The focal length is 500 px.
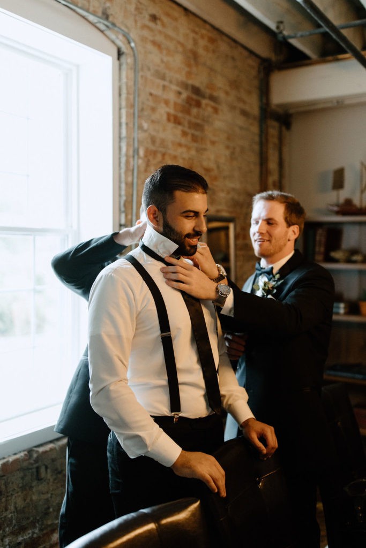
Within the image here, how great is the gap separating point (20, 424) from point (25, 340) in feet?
1.60

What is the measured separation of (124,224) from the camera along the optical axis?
3184mm

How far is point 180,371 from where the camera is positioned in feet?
5.78

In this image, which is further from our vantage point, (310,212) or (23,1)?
(310,212)

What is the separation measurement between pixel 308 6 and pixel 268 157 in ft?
7.11

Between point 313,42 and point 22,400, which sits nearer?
point 22,400

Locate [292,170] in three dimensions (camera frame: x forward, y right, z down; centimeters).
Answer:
(531, 116, -110)

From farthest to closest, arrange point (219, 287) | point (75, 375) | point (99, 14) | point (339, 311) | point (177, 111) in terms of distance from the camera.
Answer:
point (339, 311)
point (177, 111)
point (99, 14)
point (75, 375)
point (219, 287)

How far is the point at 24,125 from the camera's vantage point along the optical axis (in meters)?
2.97

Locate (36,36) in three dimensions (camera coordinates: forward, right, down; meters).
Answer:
(2.76, -0.81, -1.31)

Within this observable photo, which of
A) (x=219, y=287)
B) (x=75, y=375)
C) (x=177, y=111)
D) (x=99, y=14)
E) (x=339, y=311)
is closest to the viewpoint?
(x=219, y=287)

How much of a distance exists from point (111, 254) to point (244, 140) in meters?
2.65

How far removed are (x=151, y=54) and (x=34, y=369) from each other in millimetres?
2181

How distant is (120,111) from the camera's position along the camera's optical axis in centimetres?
316

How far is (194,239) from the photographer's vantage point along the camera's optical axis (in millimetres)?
1854

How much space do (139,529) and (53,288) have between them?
203 centimetres

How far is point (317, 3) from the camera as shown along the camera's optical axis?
354 cm

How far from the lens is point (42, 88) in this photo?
304 centimetres

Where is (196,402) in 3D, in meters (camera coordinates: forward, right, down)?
(1.79, 0.05, 0.46)

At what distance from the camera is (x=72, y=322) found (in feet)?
10.6

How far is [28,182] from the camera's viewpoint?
3.02 meters

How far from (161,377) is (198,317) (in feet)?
0.85

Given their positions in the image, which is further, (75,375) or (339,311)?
(339,311)
